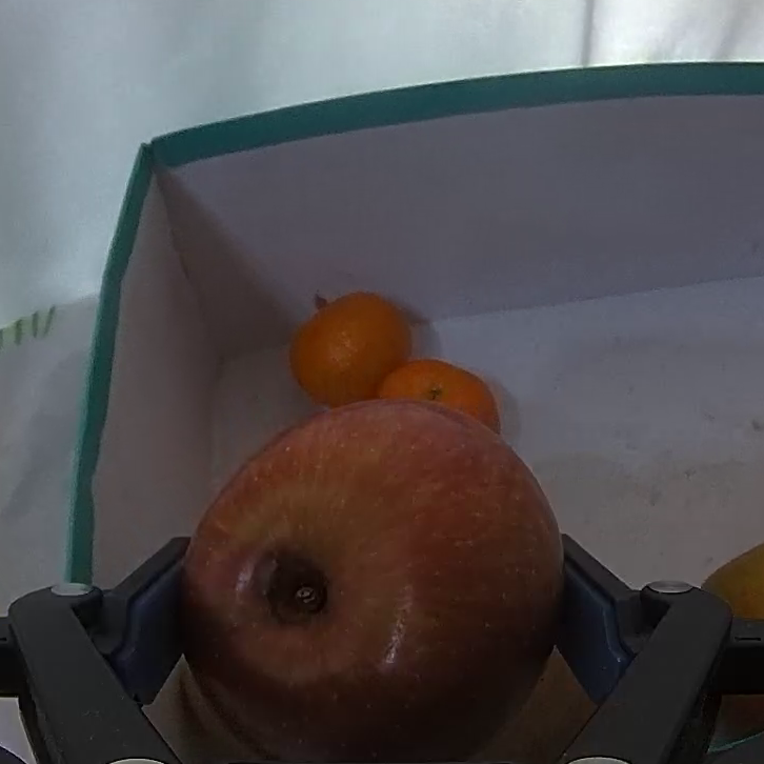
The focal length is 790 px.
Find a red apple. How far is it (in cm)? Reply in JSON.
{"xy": [373, 583], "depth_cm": 10.2}
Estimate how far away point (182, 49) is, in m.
0.291
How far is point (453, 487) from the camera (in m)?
0.109
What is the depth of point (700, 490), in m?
0.257
